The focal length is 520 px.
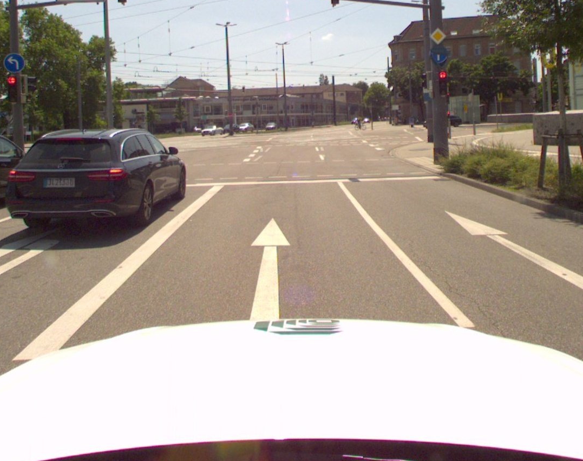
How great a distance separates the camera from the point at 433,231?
746 centimetres

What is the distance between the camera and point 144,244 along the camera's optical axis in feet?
22.8

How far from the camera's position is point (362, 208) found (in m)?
9.54

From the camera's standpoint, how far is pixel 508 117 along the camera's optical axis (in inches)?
2946

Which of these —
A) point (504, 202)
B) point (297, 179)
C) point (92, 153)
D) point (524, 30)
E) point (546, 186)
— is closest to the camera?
point (92, 153)

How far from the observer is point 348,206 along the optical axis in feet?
32.0

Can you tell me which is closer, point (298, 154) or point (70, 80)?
point (298, 154)

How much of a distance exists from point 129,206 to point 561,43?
7897 mm

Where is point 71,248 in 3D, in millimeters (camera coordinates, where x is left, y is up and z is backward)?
(2819, -204, -6923)

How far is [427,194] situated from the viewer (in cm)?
1105

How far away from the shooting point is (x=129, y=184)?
7273 mm

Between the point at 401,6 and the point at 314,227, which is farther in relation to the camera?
the point at 401,6

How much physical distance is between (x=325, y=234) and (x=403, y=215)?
2.04 meters

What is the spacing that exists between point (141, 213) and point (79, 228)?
3.08 ft

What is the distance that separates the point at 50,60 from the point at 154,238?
7696 centimetres

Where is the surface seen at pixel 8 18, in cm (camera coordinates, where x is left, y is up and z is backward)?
(4030, 2946, -7016)

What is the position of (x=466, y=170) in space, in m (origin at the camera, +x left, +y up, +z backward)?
(-4.53, 1.54, -13.54)

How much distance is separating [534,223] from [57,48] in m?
76.0

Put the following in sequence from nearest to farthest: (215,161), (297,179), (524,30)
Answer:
(524,30) → (297,179) → (215,161)

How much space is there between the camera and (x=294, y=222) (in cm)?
829

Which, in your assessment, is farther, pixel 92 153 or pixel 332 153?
pixel 332 153

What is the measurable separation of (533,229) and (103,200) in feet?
19.4

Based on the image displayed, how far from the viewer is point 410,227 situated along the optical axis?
25.1 feet
